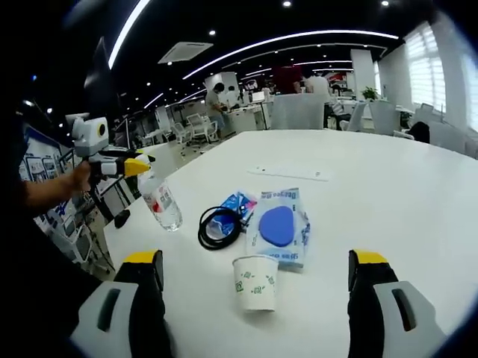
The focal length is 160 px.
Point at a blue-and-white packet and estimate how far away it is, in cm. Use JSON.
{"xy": [281, 226], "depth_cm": 34.4}
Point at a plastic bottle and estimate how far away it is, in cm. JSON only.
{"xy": [161, 206], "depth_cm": 28.7}
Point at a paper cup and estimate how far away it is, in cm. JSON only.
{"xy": [255, 282], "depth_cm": 19.9}
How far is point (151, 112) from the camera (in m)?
5.241
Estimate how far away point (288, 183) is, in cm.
50.2
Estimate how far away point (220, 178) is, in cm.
62.7
